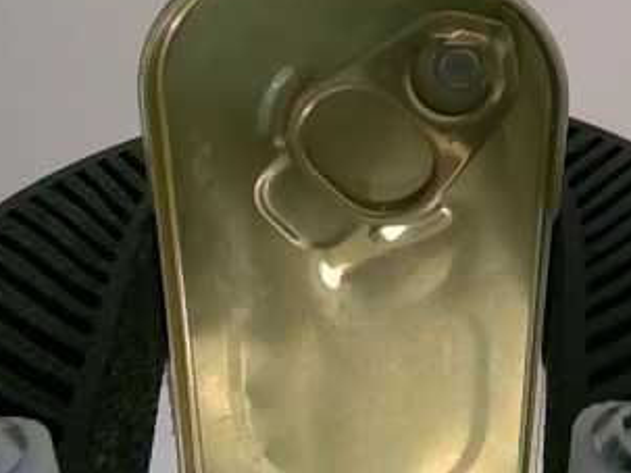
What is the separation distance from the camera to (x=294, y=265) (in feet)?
0.37

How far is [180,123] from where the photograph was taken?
0.11 metres

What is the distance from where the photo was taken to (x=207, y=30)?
101mm

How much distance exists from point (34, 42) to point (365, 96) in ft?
0.65

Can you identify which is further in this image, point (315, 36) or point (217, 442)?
point (217, 442)

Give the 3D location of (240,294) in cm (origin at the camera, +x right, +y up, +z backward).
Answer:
(-1.0, -0.8, -11.5)

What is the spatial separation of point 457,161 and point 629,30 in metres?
0.36

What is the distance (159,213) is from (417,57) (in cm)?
3.9

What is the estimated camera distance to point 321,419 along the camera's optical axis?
0.12 meters

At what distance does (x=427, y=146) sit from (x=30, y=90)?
0.21 metres

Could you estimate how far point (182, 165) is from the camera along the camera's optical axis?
0.11 m

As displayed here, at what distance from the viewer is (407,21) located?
0.321 ft

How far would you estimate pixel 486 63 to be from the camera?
9.8 centimetres

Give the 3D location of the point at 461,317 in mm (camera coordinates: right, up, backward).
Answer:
(20, -11, -112)

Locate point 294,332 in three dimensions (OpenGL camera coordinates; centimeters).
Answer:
(-0.3, -1.3, -11.7)

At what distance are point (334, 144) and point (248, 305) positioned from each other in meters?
0.03

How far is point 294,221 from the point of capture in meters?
0.11

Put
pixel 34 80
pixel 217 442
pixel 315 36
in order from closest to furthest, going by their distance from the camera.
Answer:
pixel 315 36, pixel 217 442, pixel 34 80

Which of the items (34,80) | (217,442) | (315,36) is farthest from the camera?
(34,80)

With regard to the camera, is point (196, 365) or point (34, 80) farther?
point (34, 80)

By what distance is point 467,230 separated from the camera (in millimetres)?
107

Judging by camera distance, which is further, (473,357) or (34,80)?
(34,80)
